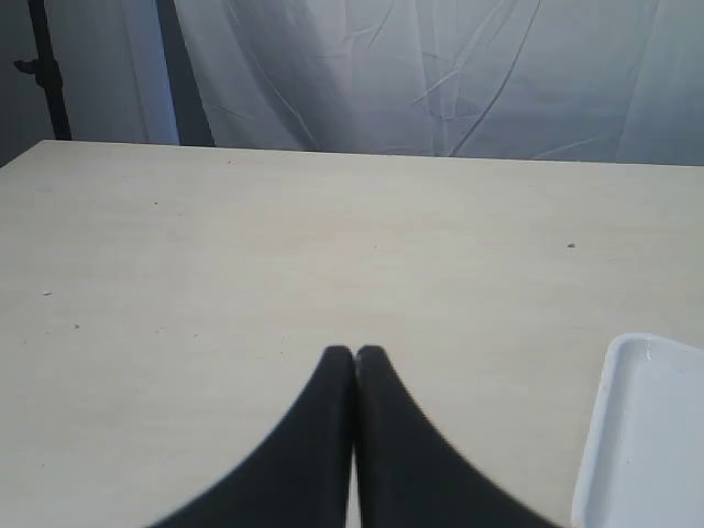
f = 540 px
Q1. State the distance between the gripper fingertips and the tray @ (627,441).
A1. approximately 26.4 cm

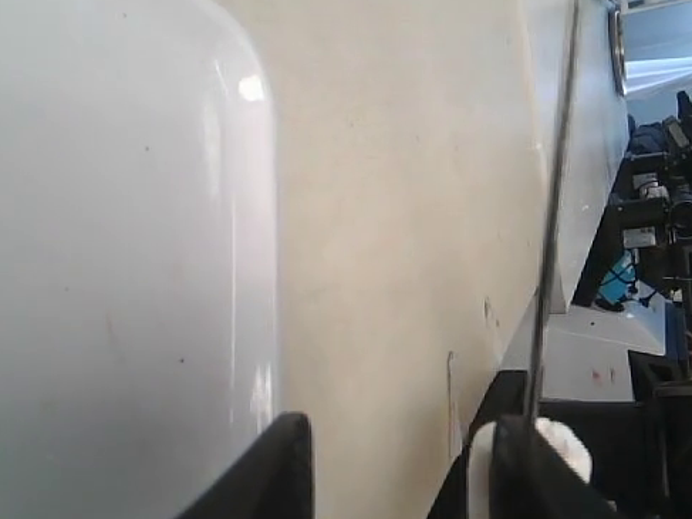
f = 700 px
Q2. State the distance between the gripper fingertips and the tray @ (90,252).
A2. approximately 11.6 cm

